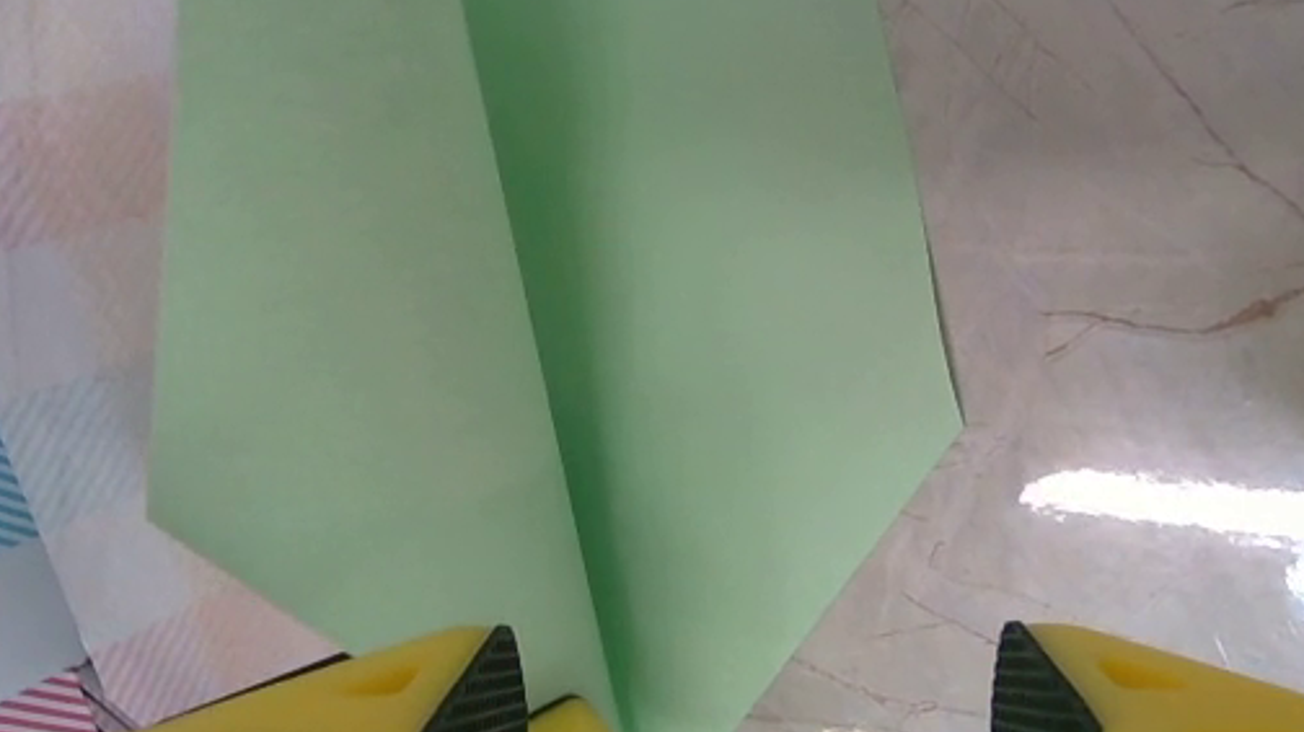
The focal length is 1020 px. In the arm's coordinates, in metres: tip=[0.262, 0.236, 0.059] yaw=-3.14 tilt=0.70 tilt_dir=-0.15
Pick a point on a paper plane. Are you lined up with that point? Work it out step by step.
Paper plane: at (679, 187)
Where the gripper would land if lowered vertically: (1012, 455)
Error right in the image ~ -0.056 m
Error up in the image ~ 0.026 m
Image right, in the arm's axes = (cos(yaw), sin(yaw)) = (cos(-3.14), sin(-3.14)) = (-1.000, -0.002)
Image up, in the arm's axes = (-sin(yaw), cos(yaw)) = (0.002, -1.000)
Move = error right * image right + error up * image up = -0.056 * (-1.000, -0.002) + 0.026 * (0.002, -1.000) = (0.056, -0.026) m
New position = tip + move = (0.262, 0.236) + (0.056, -0.026) = (0.318, 0.210) m
Length of the move = sqrt(0.056**2 + (-0.026)**2) = 0.062 m
Lined up (within 0.02 m)? 0.062 >= 0.02, so no
